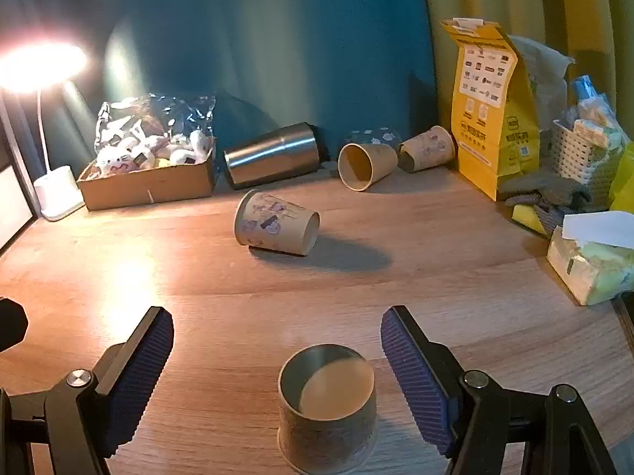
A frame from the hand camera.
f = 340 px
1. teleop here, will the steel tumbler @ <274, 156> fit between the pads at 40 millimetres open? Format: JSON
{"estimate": false}
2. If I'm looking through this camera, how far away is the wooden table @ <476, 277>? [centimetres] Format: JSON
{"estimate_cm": 32.0}
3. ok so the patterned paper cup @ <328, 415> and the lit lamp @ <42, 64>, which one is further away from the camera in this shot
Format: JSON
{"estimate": "lit lamp"}
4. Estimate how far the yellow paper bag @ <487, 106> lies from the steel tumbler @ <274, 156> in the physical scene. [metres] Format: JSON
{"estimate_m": 0.347}
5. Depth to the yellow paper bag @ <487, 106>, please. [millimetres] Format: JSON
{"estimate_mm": 402}
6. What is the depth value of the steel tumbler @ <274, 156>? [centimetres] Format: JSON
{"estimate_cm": 55.7}
